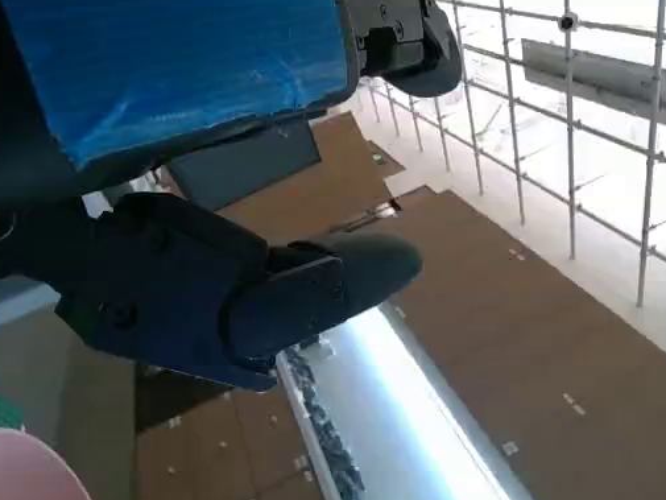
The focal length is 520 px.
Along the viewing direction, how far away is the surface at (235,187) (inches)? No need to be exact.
Looks like 52 inches.
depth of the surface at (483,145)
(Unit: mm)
4289 millimeters.
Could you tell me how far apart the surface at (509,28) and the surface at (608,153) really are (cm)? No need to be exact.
About 111 centimeters, straight-line.
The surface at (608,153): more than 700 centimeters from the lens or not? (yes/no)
No.
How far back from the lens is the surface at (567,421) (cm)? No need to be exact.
Roughly 209 centimeters.
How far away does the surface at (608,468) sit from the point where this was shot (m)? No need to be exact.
Approximately 1.90 meters.
